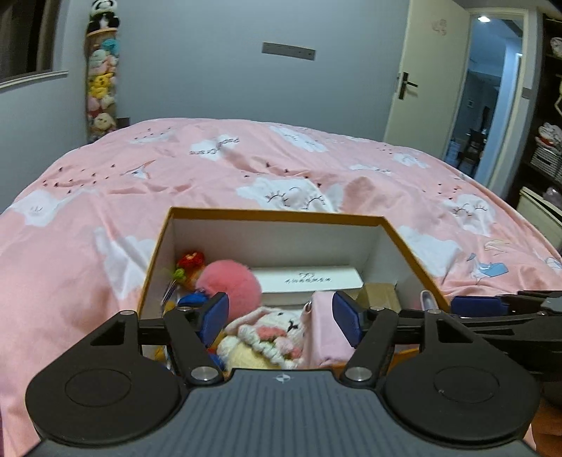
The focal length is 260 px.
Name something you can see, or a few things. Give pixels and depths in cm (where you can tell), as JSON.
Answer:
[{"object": "white case", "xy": [309, 281], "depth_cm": 35.4}, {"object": "door", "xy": [421, 81], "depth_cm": 179.9}, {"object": "pink pompom", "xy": [229, 281], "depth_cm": 28.1}, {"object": "crocheted bunny", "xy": [270, 334], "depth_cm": 21.6}, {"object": "pink cloud-print duvet", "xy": [315, 168]}]

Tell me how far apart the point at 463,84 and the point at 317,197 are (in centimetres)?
257.9

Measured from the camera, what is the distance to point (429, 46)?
5.236ft

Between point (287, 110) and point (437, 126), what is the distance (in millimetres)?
1480

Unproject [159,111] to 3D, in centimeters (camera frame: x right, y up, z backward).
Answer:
(-99.7, 100.6, -178.6)

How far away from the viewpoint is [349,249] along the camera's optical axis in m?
0.39

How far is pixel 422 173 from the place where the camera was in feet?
2.99

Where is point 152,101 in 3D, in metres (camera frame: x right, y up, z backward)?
(-1.046, 1.078, -1.728)

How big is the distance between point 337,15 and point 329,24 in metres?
0.11

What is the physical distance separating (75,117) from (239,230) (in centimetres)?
204.1

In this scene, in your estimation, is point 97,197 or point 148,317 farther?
point 97,197

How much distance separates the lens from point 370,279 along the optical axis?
1.283ft

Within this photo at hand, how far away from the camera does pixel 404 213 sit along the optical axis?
0.44 m

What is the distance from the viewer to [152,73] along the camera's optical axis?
5.223ft

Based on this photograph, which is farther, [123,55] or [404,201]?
[123,55]

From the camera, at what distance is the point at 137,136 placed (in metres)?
0.90

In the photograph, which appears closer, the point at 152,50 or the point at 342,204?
the point at 342,204

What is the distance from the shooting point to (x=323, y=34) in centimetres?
163.8
